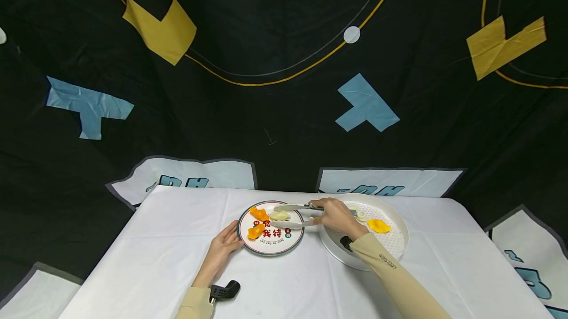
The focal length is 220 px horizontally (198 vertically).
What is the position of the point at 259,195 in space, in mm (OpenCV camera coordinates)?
(-97, 130, 692)

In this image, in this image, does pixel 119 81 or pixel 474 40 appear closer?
pixel 474 40

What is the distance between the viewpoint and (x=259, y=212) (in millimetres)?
607

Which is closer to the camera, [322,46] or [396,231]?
[322,46]

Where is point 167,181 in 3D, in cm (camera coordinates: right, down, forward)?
(-38.9, 7.9, 68.4)

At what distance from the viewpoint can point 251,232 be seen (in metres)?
0.560

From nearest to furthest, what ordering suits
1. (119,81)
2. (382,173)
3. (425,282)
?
(119,81) → (425,282) → (382,173)

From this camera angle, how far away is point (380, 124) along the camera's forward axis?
501 mm

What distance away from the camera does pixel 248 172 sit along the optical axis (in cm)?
64.5

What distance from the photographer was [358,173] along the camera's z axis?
630mm

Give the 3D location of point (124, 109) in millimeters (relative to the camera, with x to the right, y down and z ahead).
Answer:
(-367, -123, 477)

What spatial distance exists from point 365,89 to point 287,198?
411mm

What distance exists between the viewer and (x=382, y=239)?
0.579 metres

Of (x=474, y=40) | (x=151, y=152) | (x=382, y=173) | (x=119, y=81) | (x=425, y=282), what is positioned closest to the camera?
(x=474, y=40)

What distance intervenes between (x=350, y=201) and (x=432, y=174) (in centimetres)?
25.6

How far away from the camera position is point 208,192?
68.6 centimetres

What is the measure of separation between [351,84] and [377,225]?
1.399ft

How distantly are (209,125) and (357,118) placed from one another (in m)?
0.344

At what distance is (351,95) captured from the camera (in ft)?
1.469

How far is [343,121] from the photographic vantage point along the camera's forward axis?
1.621ft

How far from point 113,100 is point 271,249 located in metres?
0.519

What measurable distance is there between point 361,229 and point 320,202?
12.5 centimetres

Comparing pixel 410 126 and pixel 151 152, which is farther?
pixel 151 152
